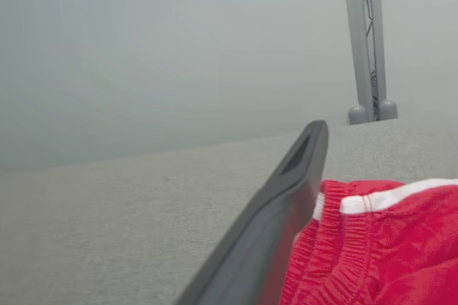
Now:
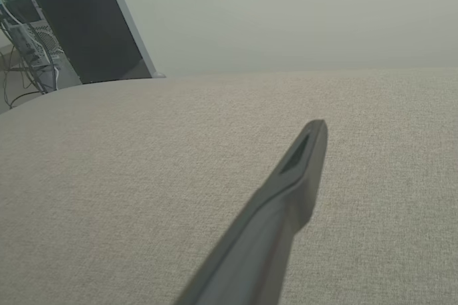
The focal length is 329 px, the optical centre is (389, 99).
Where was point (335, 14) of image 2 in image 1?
[148, 68]
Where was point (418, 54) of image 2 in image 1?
[266, 104]
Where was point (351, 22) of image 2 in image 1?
[172, 76]
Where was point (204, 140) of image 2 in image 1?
out of view
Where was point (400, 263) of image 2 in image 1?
out of view
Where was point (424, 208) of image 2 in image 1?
out of view
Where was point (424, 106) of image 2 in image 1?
[195, 230]
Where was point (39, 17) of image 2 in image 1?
out of view
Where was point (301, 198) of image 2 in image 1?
on the gripper
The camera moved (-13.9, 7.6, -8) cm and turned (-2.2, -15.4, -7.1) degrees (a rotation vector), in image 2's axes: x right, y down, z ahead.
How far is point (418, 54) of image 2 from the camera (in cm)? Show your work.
Same point in image 1: (266, 104)
Lens distortion: small
Corrected for the turn = (266, 104) rotated by (2.2, 15.4, 7.1) degrees = (360, 82)
Disparity in x = 360 - 418 = -58 px
Pixels from centre = 360 - 389 = -29 px
Depth = (focal length × move right - pixels from centre × move ahead) / disparity = (329 × (-13.9) - (-29) × (-8)) / (-58) = (-4573.1 - 232) / (-58) = -4805.1 / (-58) = 82.8 cm
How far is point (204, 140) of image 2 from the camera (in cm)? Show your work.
Same point in image 1: out of view, so can't triangulate
Depth by eye ≈ 36.8 cm
